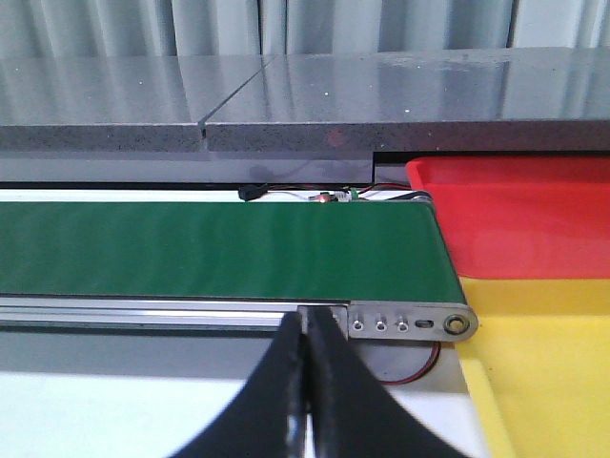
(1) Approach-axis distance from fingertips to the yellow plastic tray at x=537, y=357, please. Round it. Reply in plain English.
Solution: That'd be 19 cm.
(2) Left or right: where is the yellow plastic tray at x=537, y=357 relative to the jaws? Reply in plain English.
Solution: Pretty sure it's right.
